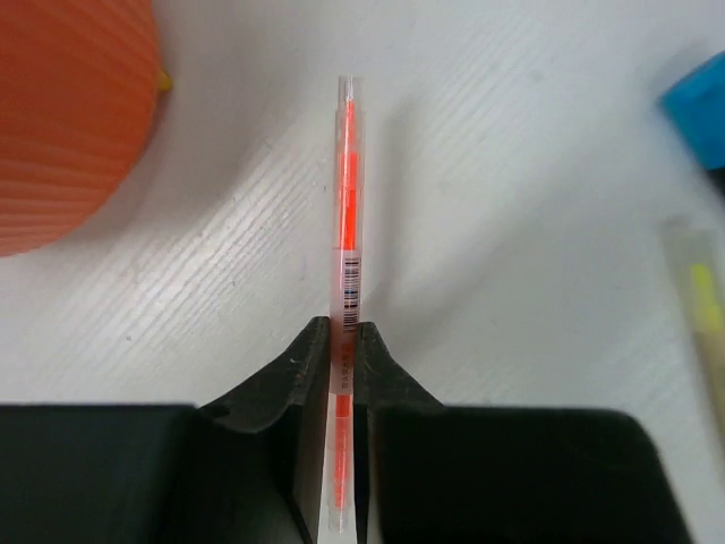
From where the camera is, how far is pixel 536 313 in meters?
0.173

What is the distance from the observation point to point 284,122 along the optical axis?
0.560 feet

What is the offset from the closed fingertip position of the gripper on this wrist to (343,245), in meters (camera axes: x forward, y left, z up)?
(-0.010, -0.001, 0.027)

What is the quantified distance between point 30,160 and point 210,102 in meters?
0.078

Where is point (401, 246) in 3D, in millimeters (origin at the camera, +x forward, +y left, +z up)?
(173, -17, 12)

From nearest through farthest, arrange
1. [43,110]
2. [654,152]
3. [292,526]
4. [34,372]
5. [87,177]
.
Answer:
[292,526], [43,110], [87,177], [654,152], [34,372]

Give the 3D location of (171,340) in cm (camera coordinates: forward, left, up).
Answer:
(18.2, 7.7, -2.6)

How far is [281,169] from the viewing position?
0.173 metres

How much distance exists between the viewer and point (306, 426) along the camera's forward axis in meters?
0.095

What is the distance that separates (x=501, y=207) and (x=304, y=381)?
0.112 metres

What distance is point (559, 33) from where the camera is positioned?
6.37 inches

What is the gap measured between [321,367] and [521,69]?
0.432 ft

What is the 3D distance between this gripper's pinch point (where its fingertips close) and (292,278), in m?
0.038

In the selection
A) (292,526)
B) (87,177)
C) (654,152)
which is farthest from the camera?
(654,152)

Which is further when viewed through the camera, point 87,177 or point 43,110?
point 87,177

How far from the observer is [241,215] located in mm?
175

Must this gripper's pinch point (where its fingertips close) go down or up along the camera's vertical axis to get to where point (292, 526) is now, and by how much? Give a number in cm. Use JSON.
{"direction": "down", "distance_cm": 2.7}

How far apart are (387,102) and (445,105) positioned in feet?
0.072

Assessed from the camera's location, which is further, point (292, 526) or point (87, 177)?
point (87, 177)

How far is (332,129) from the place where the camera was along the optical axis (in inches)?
6.70

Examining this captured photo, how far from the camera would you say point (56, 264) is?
18.2 centimetres

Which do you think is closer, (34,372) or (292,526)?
(292,526)

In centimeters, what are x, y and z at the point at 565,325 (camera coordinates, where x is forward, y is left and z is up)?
(17.3, -8.2, -1.9)

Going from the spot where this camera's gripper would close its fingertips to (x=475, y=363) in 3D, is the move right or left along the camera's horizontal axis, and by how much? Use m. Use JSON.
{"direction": "right", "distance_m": 0.052}

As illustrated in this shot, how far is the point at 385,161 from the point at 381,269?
0.041m

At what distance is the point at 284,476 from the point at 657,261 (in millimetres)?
166

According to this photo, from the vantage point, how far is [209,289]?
179 mm
